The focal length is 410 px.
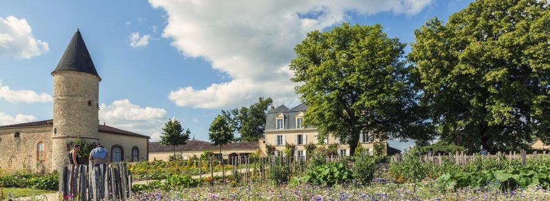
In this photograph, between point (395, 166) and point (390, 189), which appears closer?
point (390, 189)

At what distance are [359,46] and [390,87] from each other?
3286mm

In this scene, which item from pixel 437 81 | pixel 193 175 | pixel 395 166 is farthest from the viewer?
pixel 437 81

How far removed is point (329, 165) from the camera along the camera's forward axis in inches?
421

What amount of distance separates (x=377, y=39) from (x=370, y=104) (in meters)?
4.38

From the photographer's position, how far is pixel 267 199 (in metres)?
7.23

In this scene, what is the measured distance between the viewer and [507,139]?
24.2m

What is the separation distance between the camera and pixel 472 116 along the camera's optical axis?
75.9 feet

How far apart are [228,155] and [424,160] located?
33.0 metres

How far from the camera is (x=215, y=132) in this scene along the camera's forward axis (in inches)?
1507

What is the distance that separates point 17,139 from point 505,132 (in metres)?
35.0

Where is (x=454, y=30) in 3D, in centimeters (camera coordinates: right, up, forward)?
(1063, 411, 2414)

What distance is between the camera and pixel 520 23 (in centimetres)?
2145

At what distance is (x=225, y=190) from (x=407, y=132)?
19227mm

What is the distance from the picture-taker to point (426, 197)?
7.59 m

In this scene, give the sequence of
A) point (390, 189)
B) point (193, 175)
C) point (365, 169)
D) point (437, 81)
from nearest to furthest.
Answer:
point (390, 189), point (365, 169), point (193, 175), point (437, 81)

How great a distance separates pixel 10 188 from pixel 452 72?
21737 millimetres

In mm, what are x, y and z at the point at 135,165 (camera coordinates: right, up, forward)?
(-9535, -4423, 27922)

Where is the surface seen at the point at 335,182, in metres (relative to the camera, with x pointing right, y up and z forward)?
(1.50, -2.02, 10.07)

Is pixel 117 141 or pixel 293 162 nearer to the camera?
pixel 293 162

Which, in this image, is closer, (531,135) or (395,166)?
(395,166)

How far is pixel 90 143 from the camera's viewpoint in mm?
30078

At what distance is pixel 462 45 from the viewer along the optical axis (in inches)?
932
